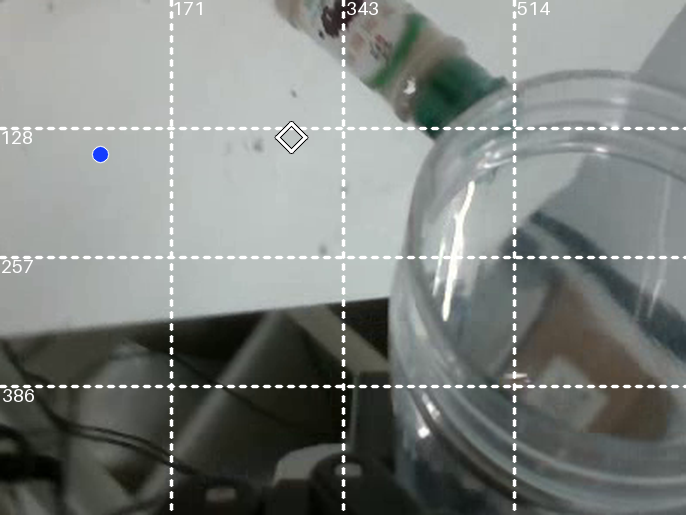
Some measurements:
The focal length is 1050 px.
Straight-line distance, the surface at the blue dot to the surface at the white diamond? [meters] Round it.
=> About 0.12 metres.
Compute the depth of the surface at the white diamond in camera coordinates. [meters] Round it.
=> About 0.51 metres.
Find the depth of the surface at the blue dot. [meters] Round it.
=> About 0.42 metres.
